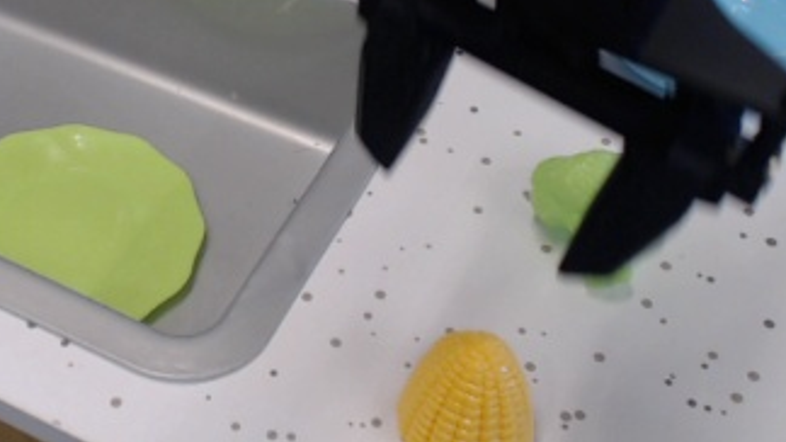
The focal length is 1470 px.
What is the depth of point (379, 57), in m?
0.329
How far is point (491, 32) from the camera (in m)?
0.321
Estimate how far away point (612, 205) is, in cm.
31.9
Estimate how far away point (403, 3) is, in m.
0.318
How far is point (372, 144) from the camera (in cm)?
35.0
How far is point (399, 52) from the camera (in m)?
0.325
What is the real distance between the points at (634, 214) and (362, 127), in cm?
6.5
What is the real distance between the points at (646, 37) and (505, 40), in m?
0.031
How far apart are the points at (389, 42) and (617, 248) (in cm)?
6.8
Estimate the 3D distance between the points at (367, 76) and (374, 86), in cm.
0.3
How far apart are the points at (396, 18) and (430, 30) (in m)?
0.008
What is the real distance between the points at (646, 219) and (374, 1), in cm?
7.6
